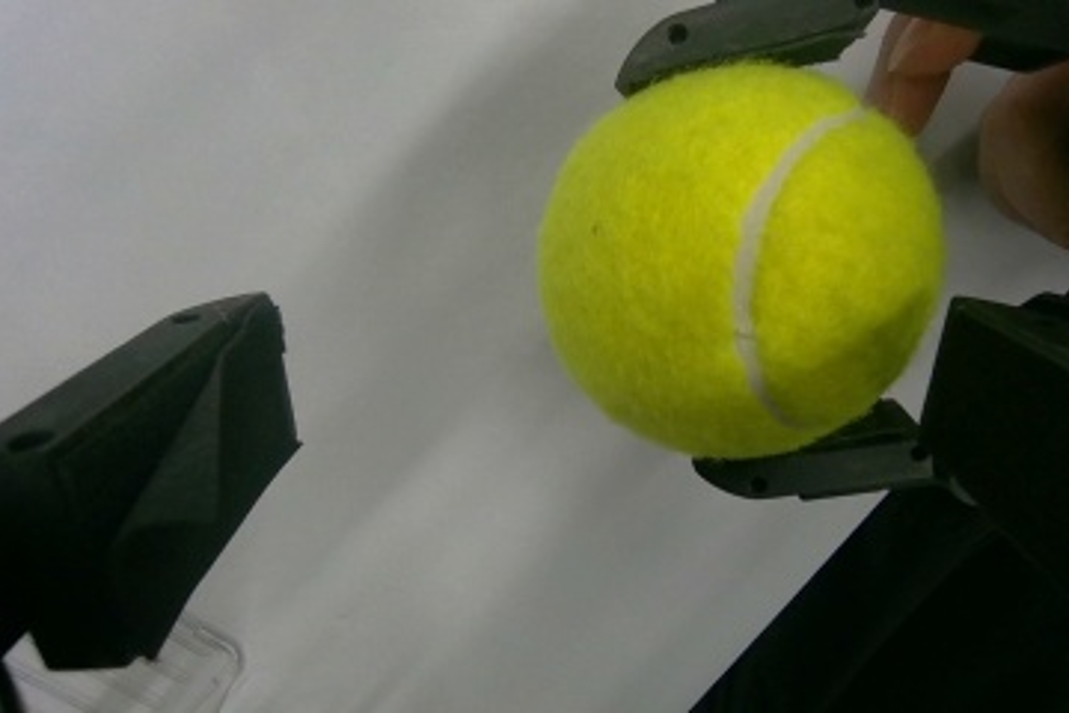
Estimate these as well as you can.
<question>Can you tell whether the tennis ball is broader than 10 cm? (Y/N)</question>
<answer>N</answer>
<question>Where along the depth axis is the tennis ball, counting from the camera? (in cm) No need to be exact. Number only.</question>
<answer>9</answer>
